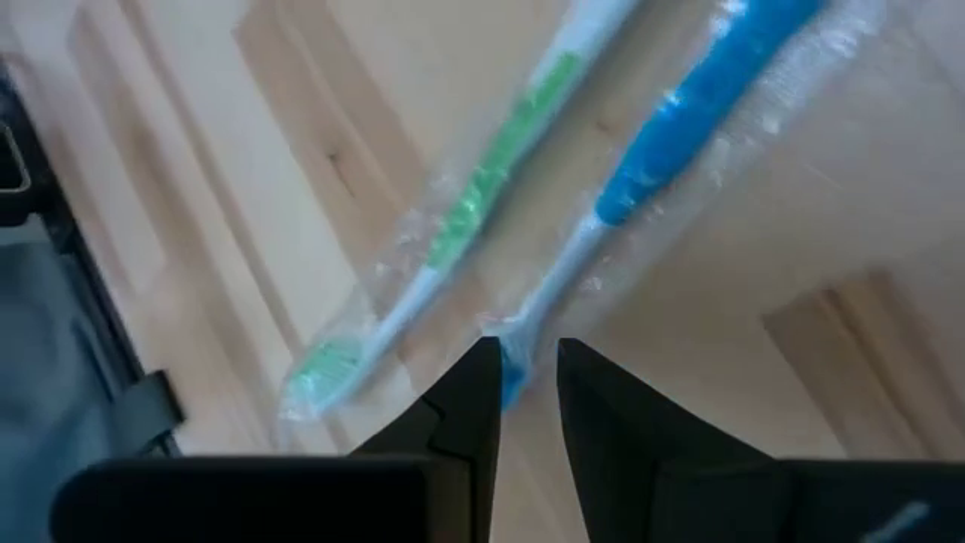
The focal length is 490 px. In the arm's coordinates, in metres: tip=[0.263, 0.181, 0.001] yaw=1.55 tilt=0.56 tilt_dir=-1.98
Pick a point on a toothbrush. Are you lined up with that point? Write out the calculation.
Toothbrush: pixel (695, 107)
Going straight down, the gripper lands at: (547, 345)
Error right in the picture ≈ 0.030 m
Error up in the picture ≈ 0.052 m
Picture right, in the arm's axes = (cos(yaw), sin(yaw)) = (cos(1.55), sin(1.55)) = (0.021, 1.000)
Picture up, in the arm's axes = (-sin(yaw), cos(yaw)) = (-1.000, 0.021)
Move = error right × picture right + error up × picture up = 0.030 × (0.021, 1.000) + 0.052 × (-1.000, 0.021) = (-0.051, 0.031) m
Goal = tip + move = (0.263, 0.181) + (-0.051, 0.031) = (0.212, 0.212) m
Distance to move = √((-0.051)² + 0.031²) = 0.060 m
Lined up (within 0.02 m)? 0.060 ≥ 0.02, so no
